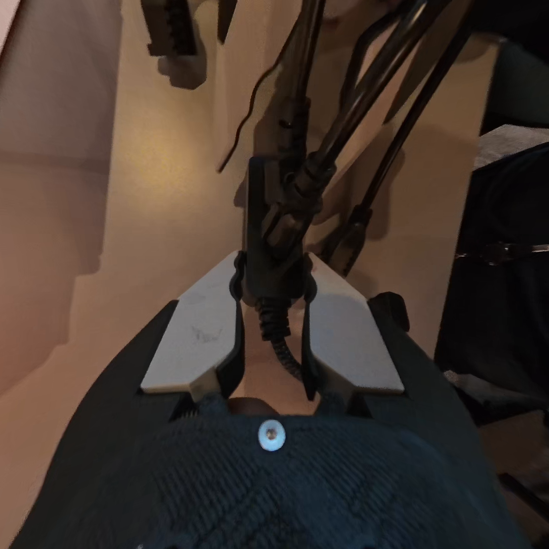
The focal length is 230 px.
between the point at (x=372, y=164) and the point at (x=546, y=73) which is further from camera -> the point at (x=546, y=73)
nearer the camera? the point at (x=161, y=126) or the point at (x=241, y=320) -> the point at (x=241, y=320)
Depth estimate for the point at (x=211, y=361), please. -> 69 mm
